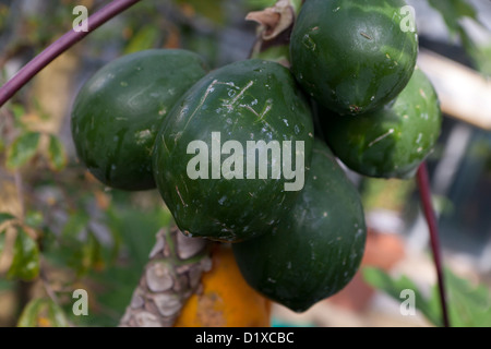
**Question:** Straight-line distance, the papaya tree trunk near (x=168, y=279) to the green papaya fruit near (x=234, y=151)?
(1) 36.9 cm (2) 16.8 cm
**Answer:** (2) 16.8 cm

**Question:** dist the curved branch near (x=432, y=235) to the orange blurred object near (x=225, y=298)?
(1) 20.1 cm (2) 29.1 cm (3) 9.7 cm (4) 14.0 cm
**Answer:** (1) 20.1 cm

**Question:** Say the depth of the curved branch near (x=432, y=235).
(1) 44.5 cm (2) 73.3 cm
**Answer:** (2) 73.3 cm

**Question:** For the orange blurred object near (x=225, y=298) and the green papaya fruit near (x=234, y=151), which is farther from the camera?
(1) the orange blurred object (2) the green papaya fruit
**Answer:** (1) the orange blurred object

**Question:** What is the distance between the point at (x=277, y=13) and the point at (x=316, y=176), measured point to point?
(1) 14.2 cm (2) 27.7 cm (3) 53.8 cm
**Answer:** (1) 14.2 cm

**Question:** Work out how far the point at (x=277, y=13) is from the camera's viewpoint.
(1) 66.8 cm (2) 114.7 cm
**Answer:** (1) 66.8 cm

